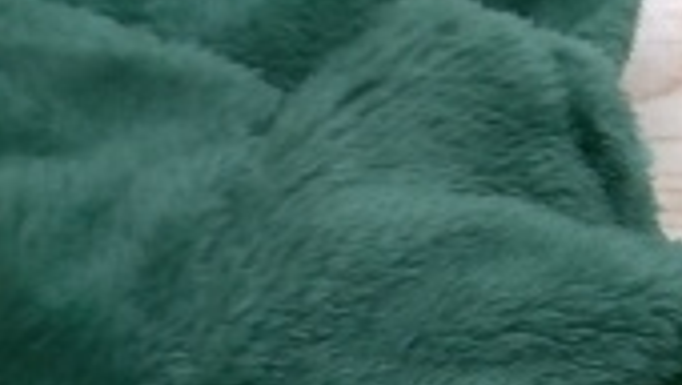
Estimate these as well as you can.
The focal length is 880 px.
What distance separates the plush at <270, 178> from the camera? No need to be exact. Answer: Around 10 centimeters
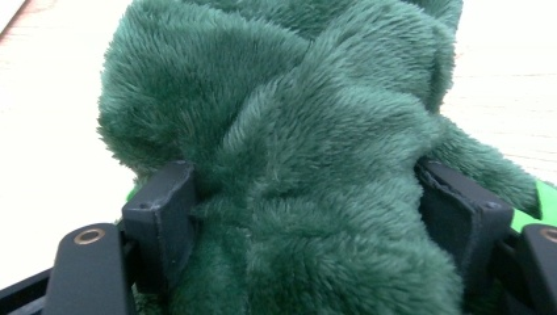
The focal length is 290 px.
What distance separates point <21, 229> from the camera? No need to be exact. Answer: Around 11 centimeters
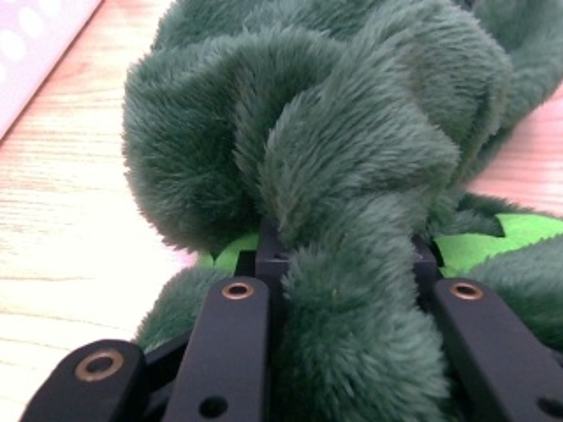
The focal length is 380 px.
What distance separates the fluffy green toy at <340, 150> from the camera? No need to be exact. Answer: Around 7 centimeters
